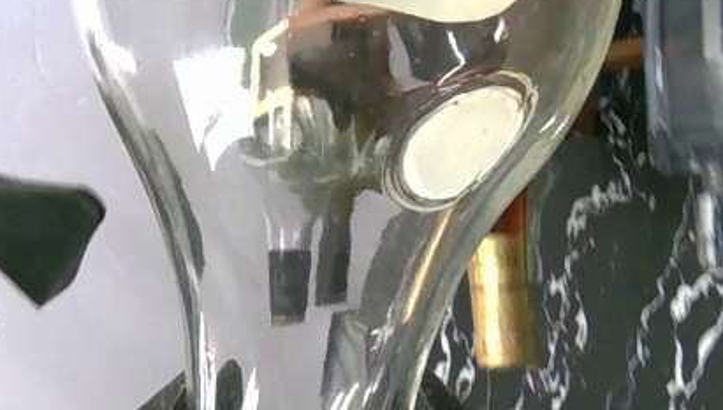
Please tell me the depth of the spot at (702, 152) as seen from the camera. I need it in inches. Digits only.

8.9

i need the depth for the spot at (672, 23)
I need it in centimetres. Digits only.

22.4

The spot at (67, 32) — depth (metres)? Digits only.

0.640

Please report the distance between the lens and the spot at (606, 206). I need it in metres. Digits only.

0.496

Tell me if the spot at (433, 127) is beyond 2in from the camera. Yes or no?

Yes.

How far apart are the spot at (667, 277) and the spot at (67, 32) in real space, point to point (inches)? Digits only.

19.6

